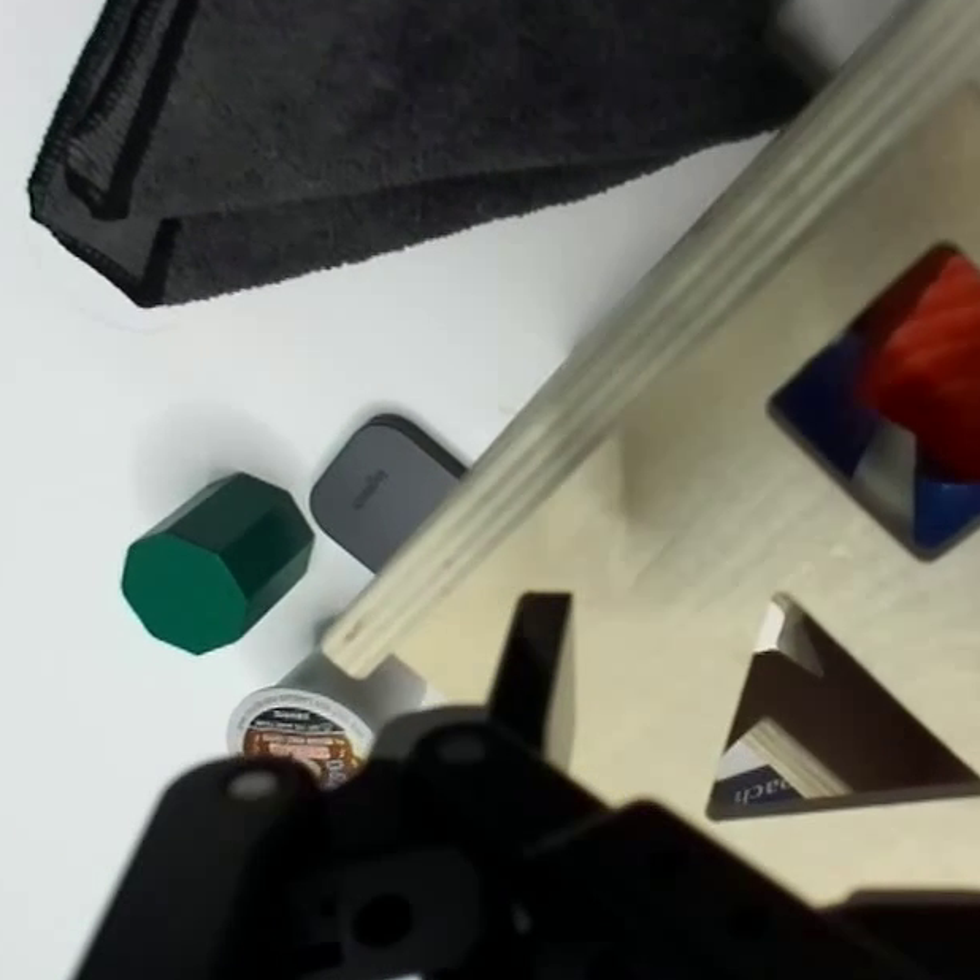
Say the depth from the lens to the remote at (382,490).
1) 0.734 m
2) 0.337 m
2)
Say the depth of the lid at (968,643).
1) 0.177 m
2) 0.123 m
1)
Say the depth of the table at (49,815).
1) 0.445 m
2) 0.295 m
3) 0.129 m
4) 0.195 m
1)
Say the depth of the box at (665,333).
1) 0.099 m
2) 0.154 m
2)
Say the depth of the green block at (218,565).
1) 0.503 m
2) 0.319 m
2)
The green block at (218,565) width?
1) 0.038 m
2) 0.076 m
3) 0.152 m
1)
